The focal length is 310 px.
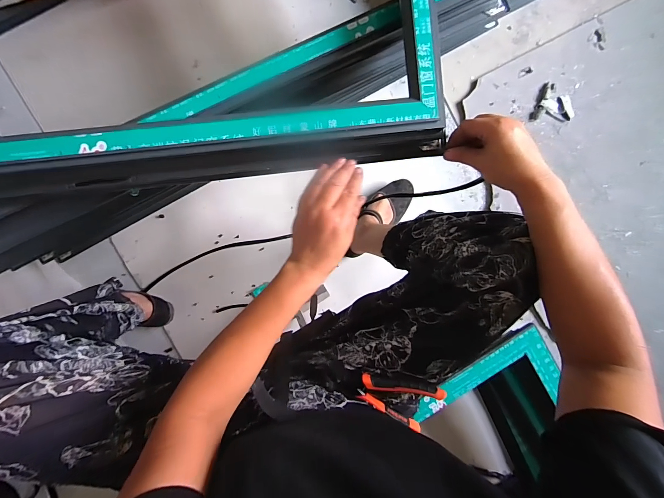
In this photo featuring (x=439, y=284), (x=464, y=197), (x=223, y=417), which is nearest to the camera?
(x=223, y=417)

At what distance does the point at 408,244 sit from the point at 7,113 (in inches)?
40.23

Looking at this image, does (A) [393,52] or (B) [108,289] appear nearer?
(A) [393,52]

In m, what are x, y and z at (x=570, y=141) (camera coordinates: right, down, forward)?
(0.703, -0.316, 0.911)

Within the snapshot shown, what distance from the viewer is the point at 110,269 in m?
0.88

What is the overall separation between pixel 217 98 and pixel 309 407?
0.44 metres

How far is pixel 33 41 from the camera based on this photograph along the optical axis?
29.83 inches

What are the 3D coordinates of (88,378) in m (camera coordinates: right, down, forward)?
(-0.322, 0.171, 0.409)

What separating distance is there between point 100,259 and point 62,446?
61.7 centimetres

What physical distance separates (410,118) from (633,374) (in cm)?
35.5

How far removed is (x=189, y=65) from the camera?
78.4 centimetres

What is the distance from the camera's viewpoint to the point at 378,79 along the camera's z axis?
1.675 feet

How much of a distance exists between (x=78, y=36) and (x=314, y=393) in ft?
3.27

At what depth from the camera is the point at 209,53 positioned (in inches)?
31.02

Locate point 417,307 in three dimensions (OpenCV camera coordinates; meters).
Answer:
(0.119, 0.082, 0.432)

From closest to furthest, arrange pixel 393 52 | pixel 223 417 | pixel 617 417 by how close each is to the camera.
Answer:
1. pixel 617 417
2. pixel 223 417
3. pixel 393 52

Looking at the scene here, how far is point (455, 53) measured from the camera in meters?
0.86

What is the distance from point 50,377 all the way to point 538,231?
0.62 m

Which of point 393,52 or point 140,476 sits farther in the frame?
point 393,52

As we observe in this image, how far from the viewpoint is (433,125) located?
399 millimetres

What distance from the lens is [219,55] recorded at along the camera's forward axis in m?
0.79

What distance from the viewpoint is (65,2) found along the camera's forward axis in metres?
0.74

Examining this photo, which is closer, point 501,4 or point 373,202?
point 501,4
